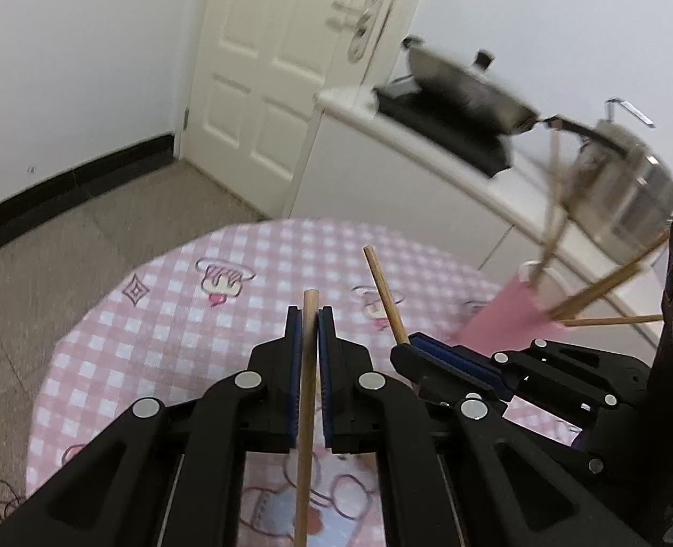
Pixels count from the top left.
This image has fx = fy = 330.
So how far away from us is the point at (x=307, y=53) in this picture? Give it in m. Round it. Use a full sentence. From the lens, the point at (x=307, y=53) is about 0.94 metres away.
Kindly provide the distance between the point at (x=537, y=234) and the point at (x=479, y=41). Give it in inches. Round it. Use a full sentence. The distance from the point at (x=537, y=234) to the point at (x=479, y=41) is 24 inches.
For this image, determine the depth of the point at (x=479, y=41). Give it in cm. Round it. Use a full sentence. The range from the camera to the point at (x=479, y=41) is 69 centimetres.
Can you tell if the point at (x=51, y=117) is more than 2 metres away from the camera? No.
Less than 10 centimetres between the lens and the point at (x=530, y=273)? No.
